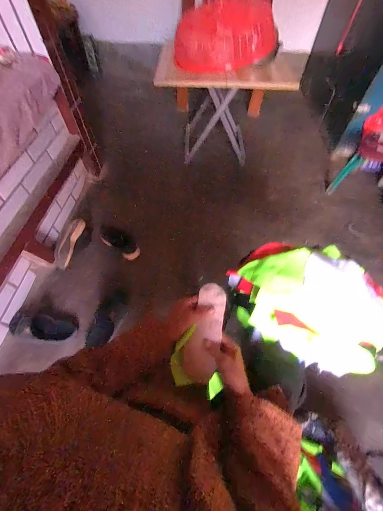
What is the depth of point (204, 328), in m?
0.472
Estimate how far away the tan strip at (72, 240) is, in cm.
111.7
